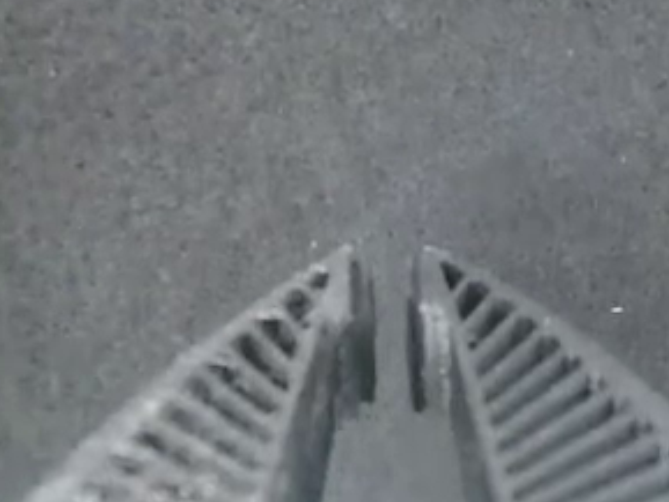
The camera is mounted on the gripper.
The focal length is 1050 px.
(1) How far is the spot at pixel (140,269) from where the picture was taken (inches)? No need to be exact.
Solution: ~7 inches.
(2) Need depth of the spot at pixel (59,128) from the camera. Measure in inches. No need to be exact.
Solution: ~7 inches.
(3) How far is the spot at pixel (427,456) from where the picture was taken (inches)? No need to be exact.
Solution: ~6 inches.
